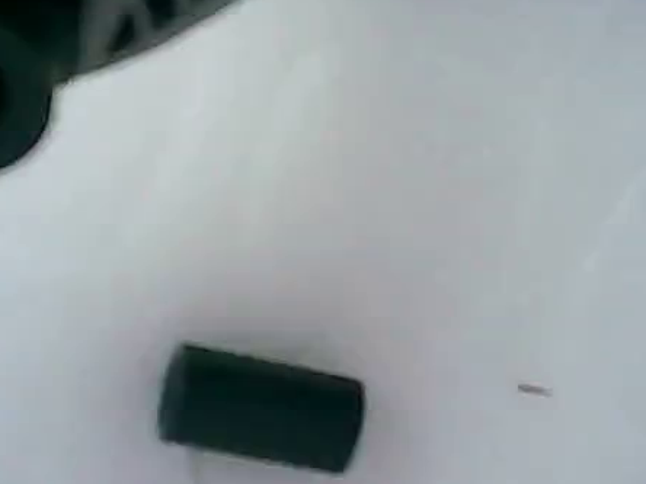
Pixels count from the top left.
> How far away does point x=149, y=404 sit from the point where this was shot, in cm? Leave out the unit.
26
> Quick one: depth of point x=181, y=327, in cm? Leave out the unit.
27
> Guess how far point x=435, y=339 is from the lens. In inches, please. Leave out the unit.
11
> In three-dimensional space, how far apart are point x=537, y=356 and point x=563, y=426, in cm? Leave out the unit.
3
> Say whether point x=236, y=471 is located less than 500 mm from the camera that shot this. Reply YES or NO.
YES.
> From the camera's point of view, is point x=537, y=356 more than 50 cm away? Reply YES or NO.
NO.
